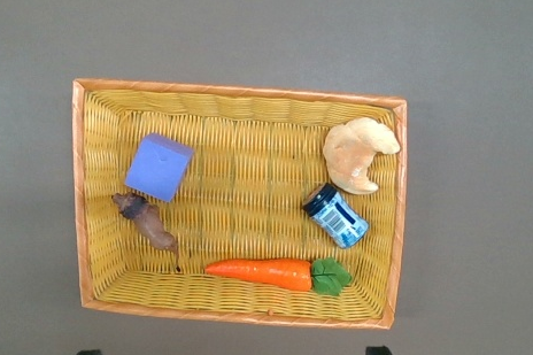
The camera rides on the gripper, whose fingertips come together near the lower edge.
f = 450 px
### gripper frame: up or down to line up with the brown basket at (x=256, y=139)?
In gripper coordinates, the vertical direction toward the brown basket at (x=256, y=139) is up.

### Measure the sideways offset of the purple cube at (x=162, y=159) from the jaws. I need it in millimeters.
Compared with the fingertips, the purple cube at (x=162, y=159) sits off to the side by 108 mm to the left.

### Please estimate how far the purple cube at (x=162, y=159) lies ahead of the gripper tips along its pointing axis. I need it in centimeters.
In the pointing direction, the distance still to close between the jaws and the purple cube at (x=162, y=159) is 37.2 cm.

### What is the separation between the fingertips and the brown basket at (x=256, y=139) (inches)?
From the fingertips, the distance to the brown basket at (x=256, y=139) comes to 17.0 in.

